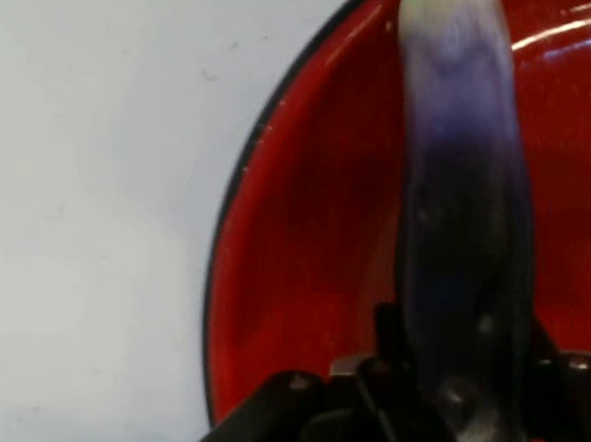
Depth to point column 289, row 256, please.
Options: 114 mm | 814 mm | 423 mm | 219 mm
219 mm
Depth to point column 445, row 84, please.
Options: 156 mm | 71 mm
156 mm
How far is it from point column 362, row 26 over to point column 445, row 84?
Options: 45 mm | 89 mm
45 mm
